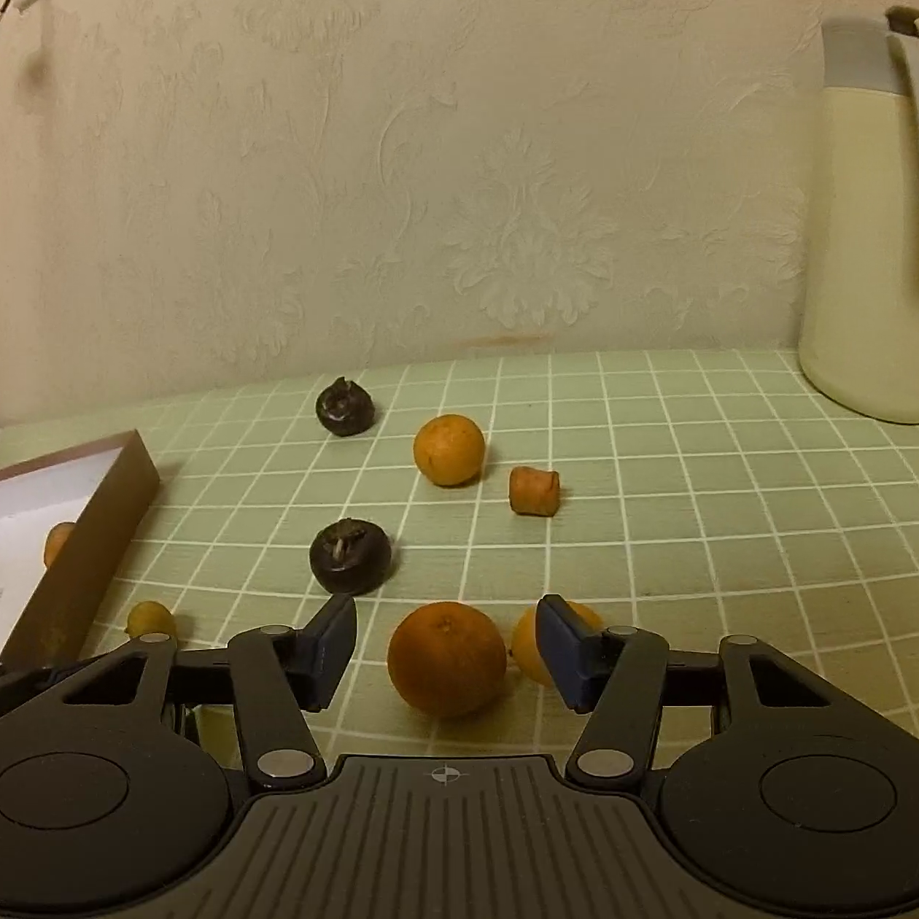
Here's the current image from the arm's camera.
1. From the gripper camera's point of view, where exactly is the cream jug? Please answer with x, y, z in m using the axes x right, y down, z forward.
(0.256, -0.143, 0.216)
